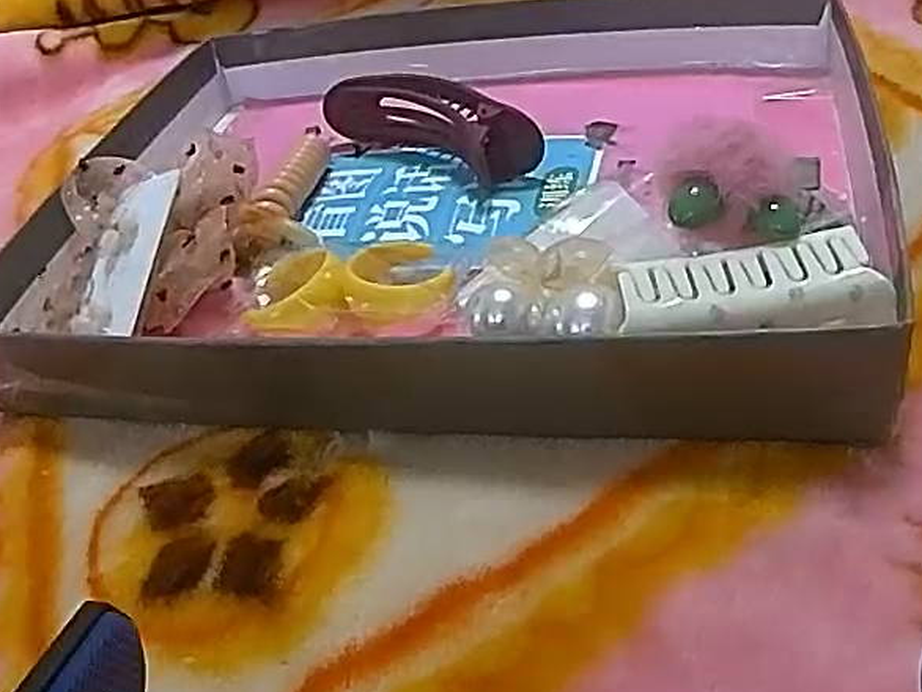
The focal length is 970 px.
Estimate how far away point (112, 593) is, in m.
0.235
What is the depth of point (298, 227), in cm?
33.7
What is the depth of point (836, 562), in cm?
21.5
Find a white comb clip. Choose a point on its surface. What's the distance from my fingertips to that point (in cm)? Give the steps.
Where the fingertips would meet: at (541, 618), depth ≈ 12.9 cm
White comb clip: at (817, 279), depth ≈ 23.8 cm
Ahead = object depth - fingertip depth = 23.8 - 12.9 = 10.9 cm
Right of the fingertips ≈ 7.1 cm
Down from the fingertips ≈ -5.5 cm
Total distance = sqrt(ahead^2 + right^2 + down^2) = sqrt(10.9^2 + 7.1^2 + (-5.5)^2) = 14.1 cm
